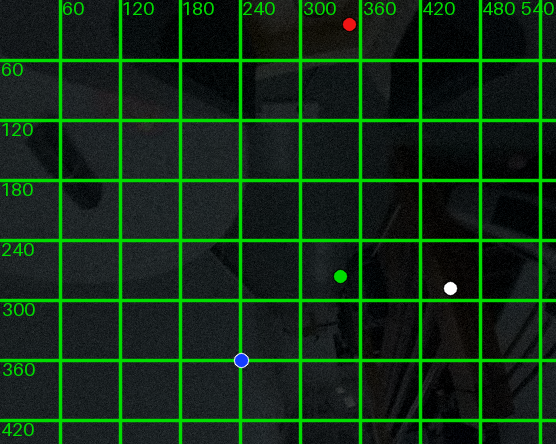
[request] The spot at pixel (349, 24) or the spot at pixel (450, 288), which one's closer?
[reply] The spot at pixel (349, 24)
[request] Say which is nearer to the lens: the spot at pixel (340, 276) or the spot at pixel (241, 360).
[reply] The spot at pixel (241, 360)
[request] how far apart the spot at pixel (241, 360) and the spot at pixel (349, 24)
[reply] 2.377 m
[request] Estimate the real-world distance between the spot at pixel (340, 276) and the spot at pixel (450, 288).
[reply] 2.282 m
